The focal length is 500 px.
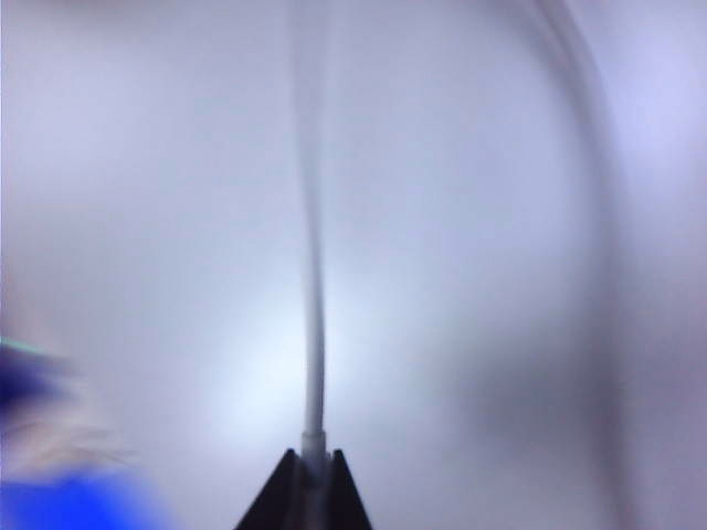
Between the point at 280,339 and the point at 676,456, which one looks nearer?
the point at 676,456

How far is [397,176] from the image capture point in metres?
0.135

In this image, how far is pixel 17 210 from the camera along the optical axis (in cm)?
20.7

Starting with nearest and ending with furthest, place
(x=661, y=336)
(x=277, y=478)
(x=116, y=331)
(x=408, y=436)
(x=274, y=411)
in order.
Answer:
(x=277, y=478)
(x=661, y=336)
(x=408, y=436)
(x=274, y=411)
(x=116, y=331)

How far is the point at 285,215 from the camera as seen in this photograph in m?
0.153

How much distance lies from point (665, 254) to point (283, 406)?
0.377 ft

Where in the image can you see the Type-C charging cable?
(314, 363)

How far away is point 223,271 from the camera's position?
0.166 meters

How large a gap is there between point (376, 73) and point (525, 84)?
0.038 metres

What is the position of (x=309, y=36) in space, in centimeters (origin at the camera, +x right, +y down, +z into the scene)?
(-1.4, -6.3, 14.0)

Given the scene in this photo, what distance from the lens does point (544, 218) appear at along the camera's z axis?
0.119 metres

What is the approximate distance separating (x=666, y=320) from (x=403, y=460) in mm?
77

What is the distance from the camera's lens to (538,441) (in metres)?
0.127

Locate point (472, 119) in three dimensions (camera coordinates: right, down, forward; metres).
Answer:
(0.027, -0.035, 0.123)

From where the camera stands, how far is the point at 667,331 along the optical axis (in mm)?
112

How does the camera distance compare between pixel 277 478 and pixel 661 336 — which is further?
pixel 661 336

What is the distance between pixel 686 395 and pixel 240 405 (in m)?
0.128

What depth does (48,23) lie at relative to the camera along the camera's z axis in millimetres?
184
